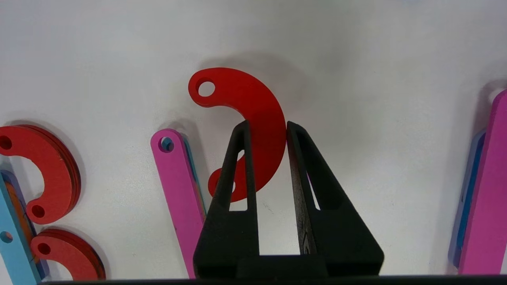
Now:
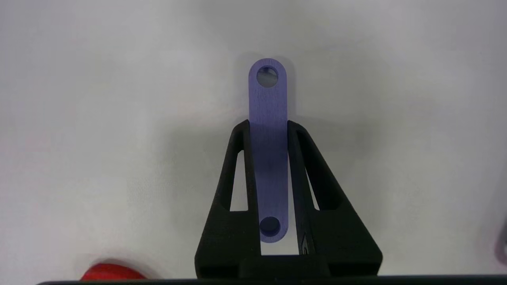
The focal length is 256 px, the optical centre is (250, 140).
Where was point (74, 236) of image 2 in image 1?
[186, 68]
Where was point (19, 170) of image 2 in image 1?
[131, 16]
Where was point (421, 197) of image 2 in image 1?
out of view
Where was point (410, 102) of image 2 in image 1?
out of view
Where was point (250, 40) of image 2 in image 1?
out of view
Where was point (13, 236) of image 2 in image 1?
[137, 78]
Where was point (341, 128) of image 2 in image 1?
out of view
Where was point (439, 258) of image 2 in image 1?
out of view
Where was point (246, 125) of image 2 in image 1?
on the gripper
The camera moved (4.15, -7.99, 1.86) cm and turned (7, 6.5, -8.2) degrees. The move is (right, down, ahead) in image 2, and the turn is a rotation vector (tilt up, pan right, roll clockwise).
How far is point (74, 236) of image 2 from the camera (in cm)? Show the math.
Same point in image 1: (186, 68)
Lens distortion: small
Without the rotation = (186, 68) rotated by (-7, -6.5, 8.2) degrees = (165, 89)
Disparity in y = 89 - 236 = -147 px
Pixels from centre = 89 - 140 = -51 px
Depth = (focal length · move down - pixels from centre · move ahead) / disparity = (256 · (-7.99) - (-51) · 1.86) / (-147) = (-2045.44 - (-94.86)) / (-147) = -1950.58 / (-147) = 13.3 cm
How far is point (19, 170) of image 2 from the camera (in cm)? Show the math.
Same point in image 1: (131, 16)
Lens distortion: small
Without the rotation = (131, 16) rotated by (-7, -6.5, 8.2) degrees = (119, 29)
Disparity in y = 29 - 170 = -141 px
Pixels from centre = 29 - 140 = -111 px
Depth = (focal length · move down - pixels from centre · move ahead) / disparity = (256 · (-7.99) - (-111) · 1.86) / (-141) = (-2045.44 - (-206.46)) / (-141) = -1838.98 / (-141) = 13.0 cm
